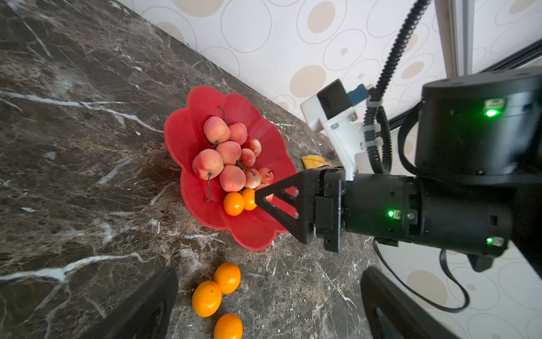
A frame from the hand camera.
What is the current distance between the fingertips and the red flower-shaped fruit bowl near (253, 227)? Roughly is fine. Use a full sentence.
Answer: From the end effector fingertips to the red flower-shaped fruit bowl near (253, 227) it is 8 inches.
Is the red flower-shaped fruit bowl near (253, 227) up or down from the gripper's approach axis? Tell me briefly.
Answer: Move the gripper down.
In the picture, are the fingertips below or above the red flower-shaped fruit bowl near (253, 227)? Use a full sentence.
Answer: The fingertips appear below the red flower-shaped fruit bowl near (253, 227) in the picture.
